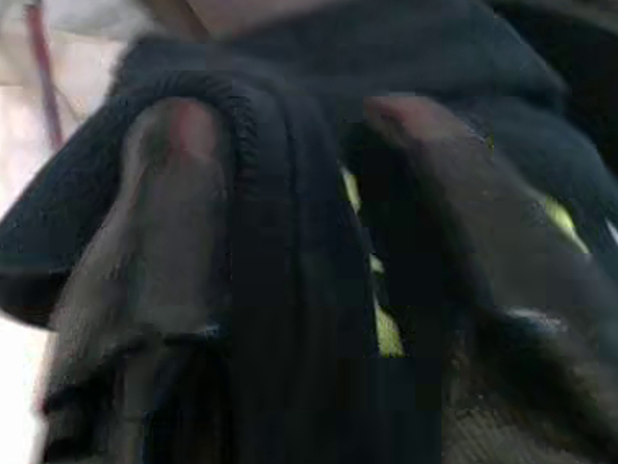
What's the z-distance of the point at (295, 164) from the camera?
It's about 10 centimetres away.
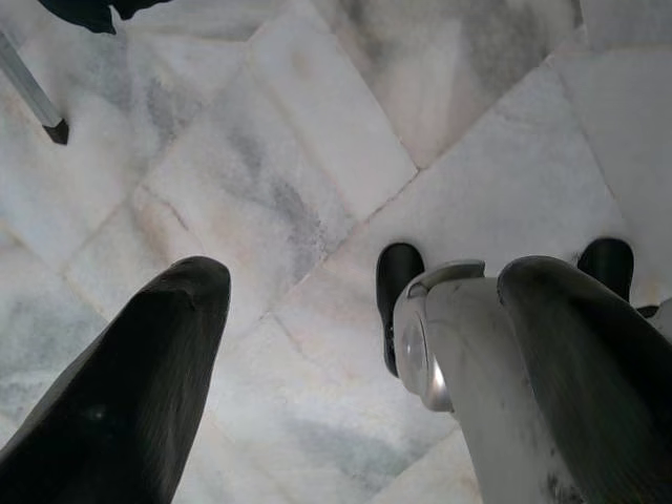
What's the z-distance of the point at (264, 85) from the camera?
It's about 60 centimetres away.
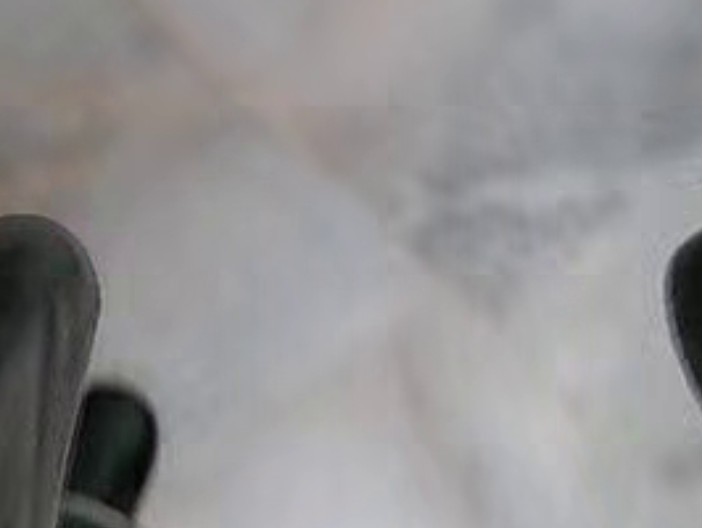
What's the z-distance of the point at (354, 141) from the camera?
It's about 66 centimetres away.
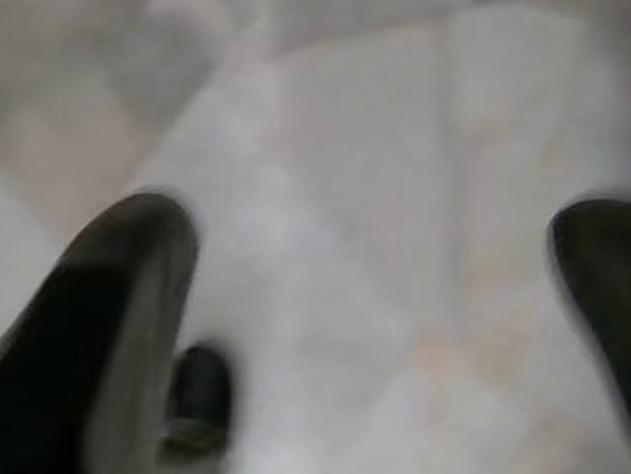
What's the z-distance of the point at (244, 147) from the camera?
It's about 64 centimetres away.
